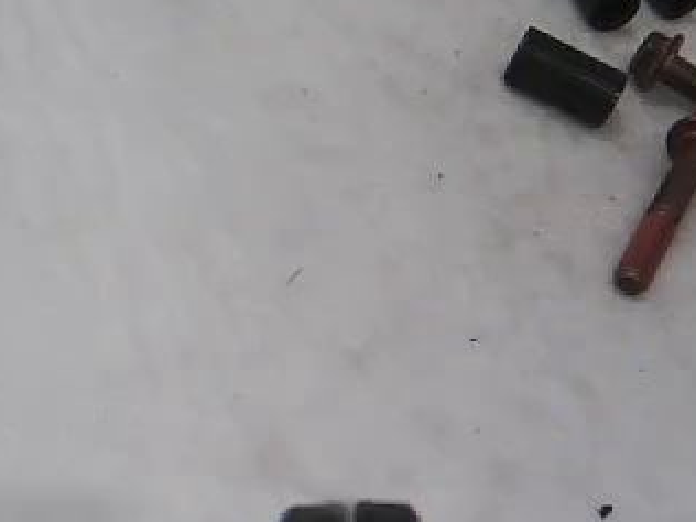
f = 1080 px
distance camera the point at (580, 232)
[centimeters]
~30.3 cm

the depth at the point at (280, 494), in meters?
~0.222 m

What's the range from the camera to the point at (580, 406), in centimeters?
~26.2 cm

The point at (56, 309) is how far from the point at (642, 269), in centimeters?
~15.2 cm

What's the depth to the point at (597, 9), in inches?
~14.3 in

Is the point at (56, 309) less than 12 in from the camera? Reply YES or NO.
YES

